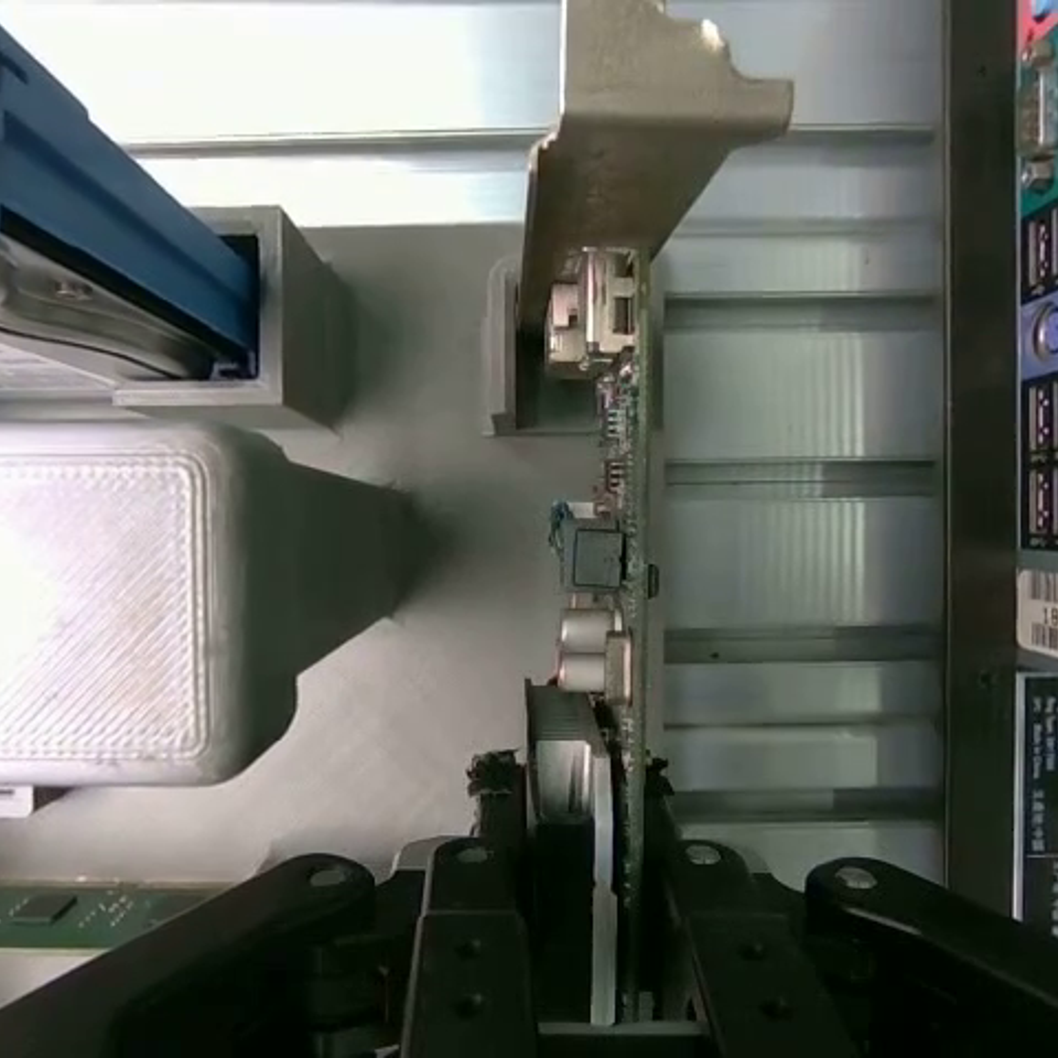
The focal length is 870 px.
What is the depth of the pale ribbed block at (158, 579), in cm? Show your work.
Real span ≈ 2.7 cm
Edge pixels: (158, 426), (158, 783)
Span in the image = 783 − 426 = 357 px
Depth = focal length × real span / span in the image = 870 × 2.7 / 357 = 6.6 cm
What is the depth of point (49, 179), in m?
0.097
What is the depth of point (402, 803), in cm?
20.8
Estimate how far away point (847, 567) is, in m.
0.207
